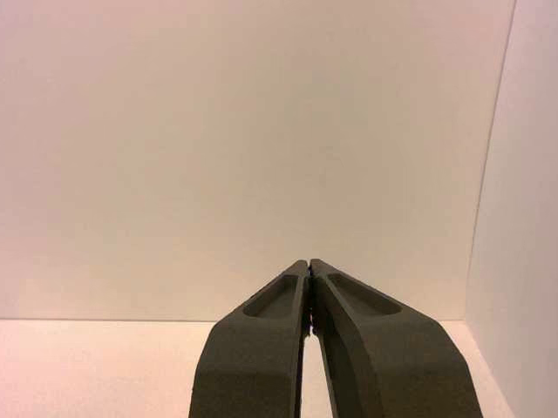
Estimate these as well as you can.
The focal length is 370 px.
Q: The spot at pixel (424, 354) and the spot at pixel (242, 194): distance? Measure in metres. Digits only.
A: 0.535
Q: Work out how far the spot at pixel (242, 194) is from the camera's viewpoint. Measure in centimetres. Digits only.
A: 59.7
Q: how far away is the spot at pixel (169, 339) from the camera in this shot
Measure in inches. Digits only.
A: 26.2
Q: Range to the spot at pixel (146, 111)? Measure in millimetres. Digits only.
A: 561
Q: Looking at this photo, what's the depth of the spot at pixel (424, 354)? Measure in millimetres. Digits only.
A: 71
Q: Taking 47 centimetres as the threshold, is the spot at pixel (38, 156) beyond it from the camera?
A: yes
